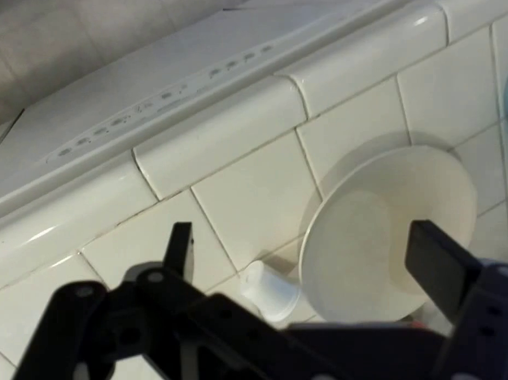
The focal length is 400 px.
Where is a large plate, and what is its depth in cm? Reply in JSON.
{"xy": [349, 254], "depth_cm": 42.2}
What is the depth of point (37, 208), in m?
0.336
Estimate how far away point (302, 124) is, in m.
0.364
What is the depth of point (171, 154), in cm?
33.7
